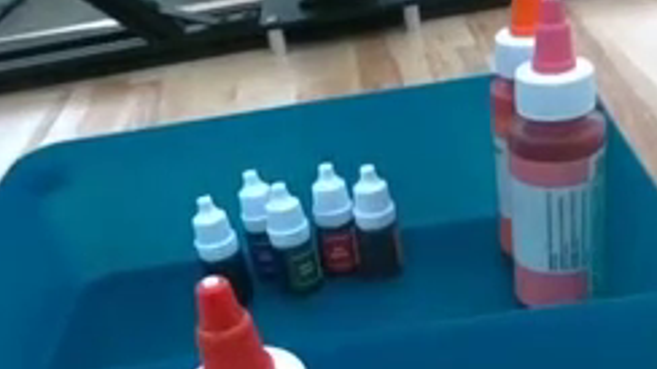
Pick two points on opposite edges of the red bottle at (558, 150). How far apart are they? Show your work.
Physical span ≈ 3.3 cm
Edge pixels: (510, 150), (604, 150)
Apparent span = 604 − 510 = 94 px
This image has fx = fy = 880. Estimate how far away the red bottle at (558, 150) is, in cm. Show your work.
Depth = focal length × physical span / apparent span = 880 × 3.3 / 94 = 30.9 cm
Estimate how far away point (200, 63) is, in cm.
69.9
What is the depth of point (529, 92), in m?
0.300
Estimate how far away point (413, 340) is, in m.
0.238
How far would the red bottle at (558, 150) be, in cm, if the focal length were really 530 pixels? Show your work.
Depth = focal length × physical span / apparent span = 530 × 3.3 / 94 = 18.6 cm
